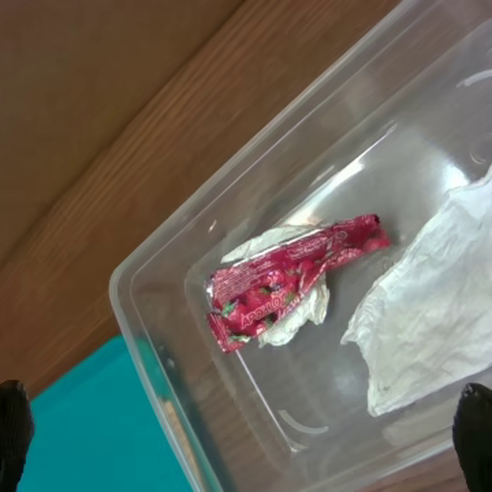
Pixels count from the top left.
(1) In this image, is the red wrapper @ 258,287 less than 16 cm from the tips of the fingers?
Solution: no
